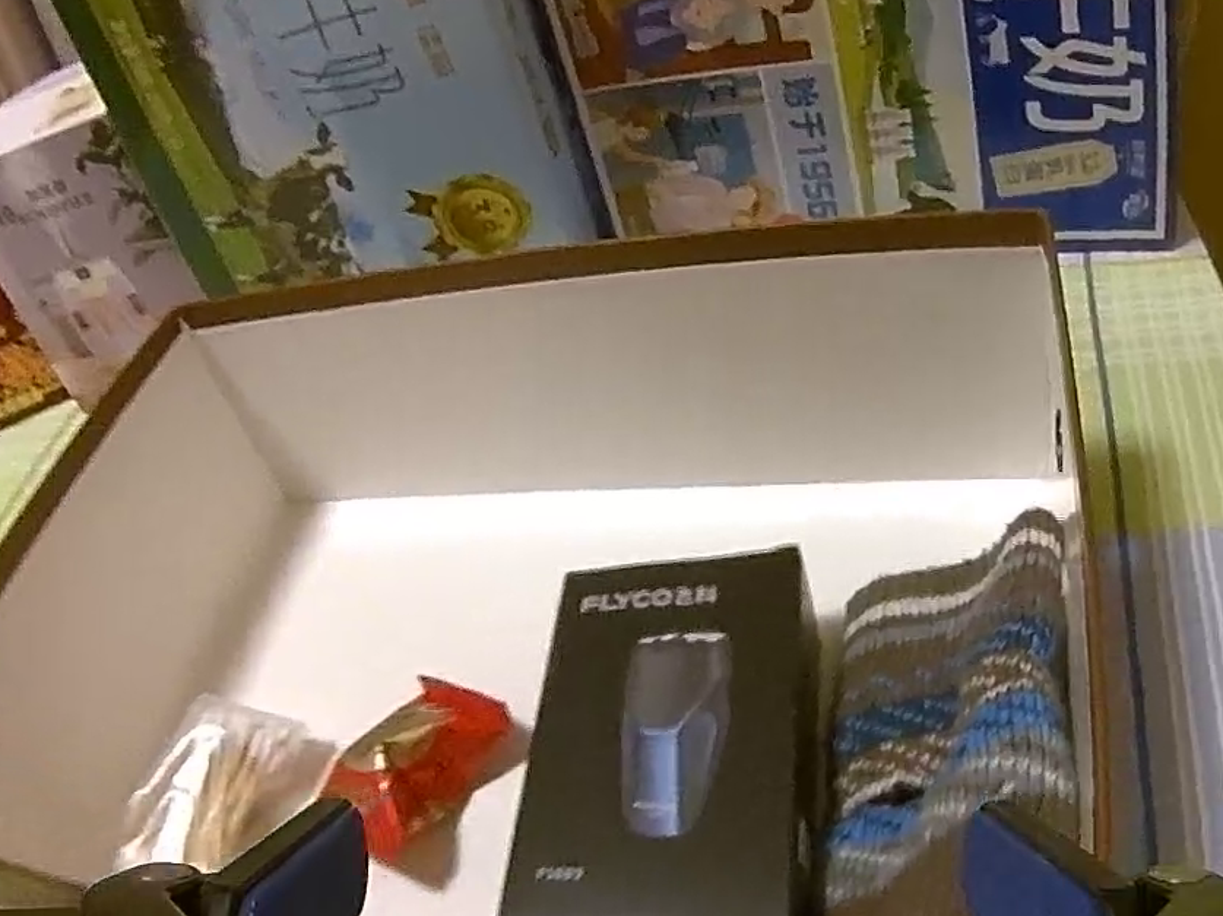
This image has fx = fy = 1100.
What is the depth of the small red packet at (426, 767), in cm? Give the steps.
Physical size ≈ 4.0 cm
Opposite edges: (382, 721), (463, 807)
Size in the image = √((463 − 382)² + (807 − 721)²) = 118 px
Depth = focal length × physical size ÷ size in the image = 1100 × 4.0 ÷ 118 = 37.3 cm
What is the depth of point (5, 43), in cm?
128.8
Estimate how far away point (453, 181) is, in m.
0.481
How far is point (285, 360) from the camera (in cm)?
42.5
